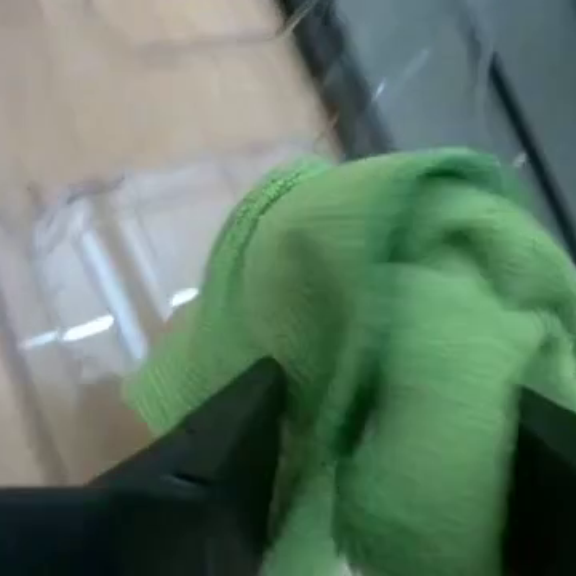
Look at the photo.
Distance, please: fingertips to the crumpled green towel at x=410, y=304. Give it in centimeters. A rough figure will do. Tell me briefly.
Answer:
roughly 3 centimeters
